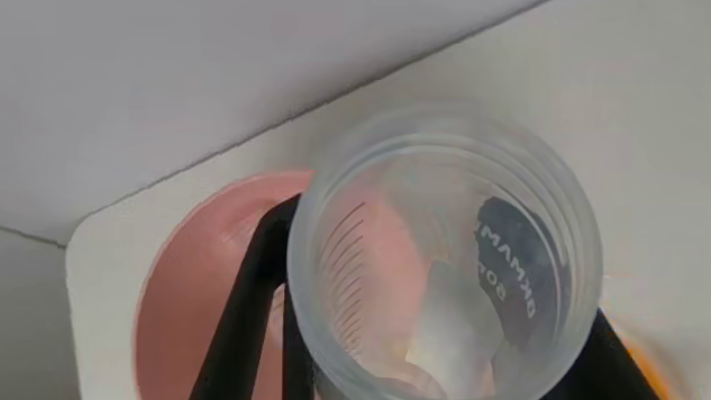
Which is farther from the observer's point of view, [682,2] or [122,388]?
[122,388]

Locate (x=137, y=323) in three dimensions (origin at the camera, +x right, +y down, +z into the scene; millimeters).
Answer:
(-105, 60, 344)

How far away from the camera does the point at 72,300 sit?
46.1 cm

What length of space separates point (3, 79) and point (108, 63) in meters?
0.05

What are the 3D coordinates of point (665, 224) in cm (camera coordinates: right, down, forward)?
(14.3, 1.2, 33.8)

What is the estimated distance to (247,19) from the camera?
33.9cm

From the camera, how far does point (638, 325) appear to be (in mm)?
331

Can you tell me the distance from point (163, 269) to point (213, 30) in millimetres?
116

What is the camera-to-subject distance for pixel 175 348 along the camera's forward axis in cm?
35.9

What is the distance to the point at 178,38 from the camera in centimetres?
33.7

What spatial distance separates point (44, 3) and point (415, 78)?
19.3 cm

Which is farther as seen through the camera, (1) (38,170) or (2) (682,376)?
(1) (38,170)

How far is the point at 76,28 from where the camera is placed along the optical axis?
0.31 metres

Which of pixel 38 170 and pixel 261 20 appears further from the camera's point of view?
pixel 38 170

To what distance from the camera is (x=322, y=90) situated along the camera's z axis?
0.41 metres

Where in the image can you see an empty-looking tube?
(445,296)

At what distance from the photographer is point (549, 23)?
1.257 ft

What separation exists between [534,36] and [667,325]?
0.16 meters
